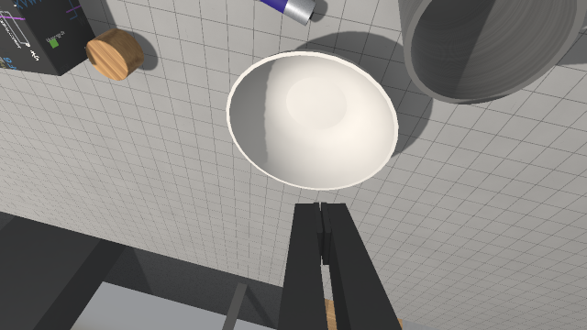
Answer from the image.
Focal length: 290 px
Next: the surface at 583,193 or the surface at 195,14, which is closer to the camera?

the surface at 195,14

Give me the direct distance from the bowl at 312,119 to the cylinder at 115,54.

0.201 meters

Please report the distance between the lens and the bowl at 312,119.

0.310 meters

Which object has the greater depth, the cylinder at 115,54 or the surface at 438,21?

the cylinder at 115,54

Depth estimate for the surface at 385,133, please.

0.263 meters

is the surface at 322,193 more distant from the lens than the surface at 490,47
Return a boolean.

true

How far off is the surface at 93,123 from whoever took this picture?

0.399 meters

